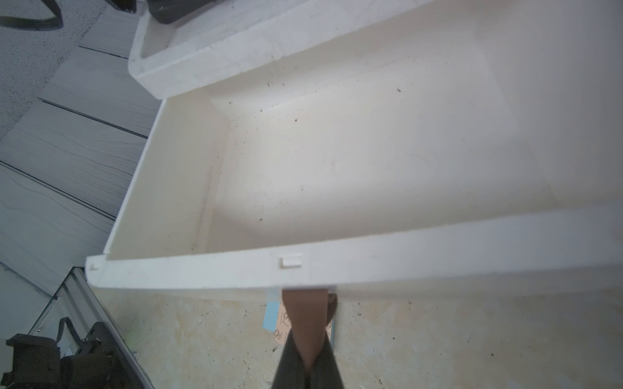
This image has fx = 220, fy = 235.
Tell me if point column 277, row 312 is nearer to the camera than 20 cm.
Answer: No
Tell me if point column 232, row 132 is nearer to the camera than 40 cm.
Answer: Yes
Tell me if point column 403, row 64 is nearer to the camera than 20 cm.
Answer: Yes
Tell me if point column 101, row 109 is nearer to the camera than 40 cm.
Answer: No
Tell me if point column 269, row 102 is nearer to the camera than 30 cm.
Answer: Yes
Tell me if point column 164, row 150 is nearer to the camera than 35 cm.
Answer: Yes
